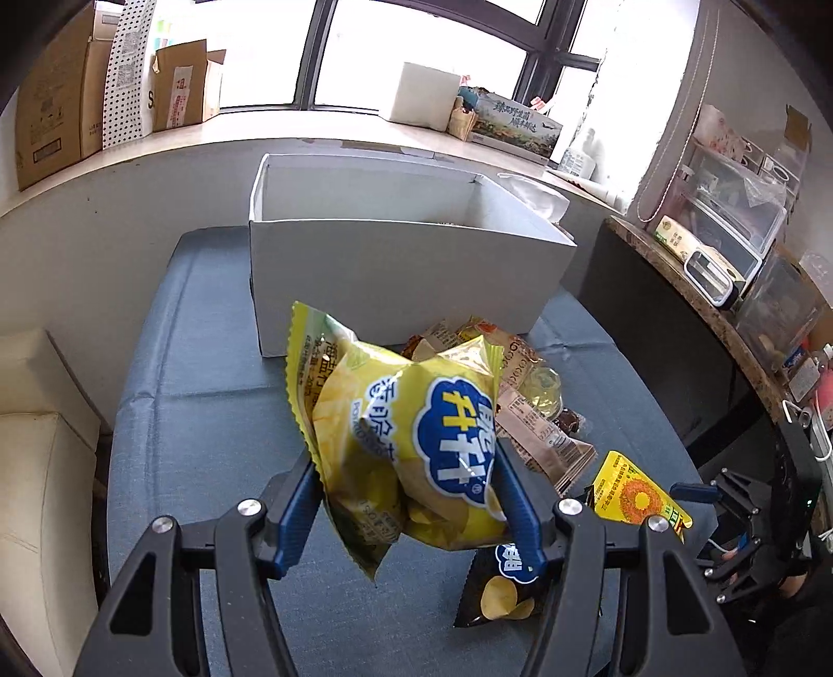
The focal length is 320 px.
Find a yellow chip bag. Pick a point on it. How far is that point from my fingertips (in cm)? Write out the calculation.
Where the fingertips would meet: pixel (410, 444), depth ≈ 13.1 cm
Yellow chip bag: pixel (397, 433), depth ≈ 8.3 cm
Ahead = object depth - fingertip depth = 8.3 - 13.1 = -4.8 cm
Right of the fingertips ≈ -0.3 cm
Down from the fingertips ≈ -1.6 cm
Straight-line distance = sqrt(ahead^2 + right^2 + down^2) = sqrt((-4.8)^2 + (-0.3)^2 + (-1.6)^2) = 5.1 cm
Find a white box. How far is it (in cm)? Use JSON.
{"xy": [357, 238], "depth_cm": 19.6}
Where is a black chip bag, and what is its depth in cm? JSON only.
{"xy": [501, 588], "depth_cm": 14.6}
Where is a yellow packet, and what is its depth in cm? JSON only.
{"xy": [626, 494], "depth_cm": 21.2}
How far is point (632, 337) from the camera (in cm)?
101.0
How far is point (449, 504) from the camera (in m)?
0.082
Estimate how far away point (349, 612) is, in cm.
13.9
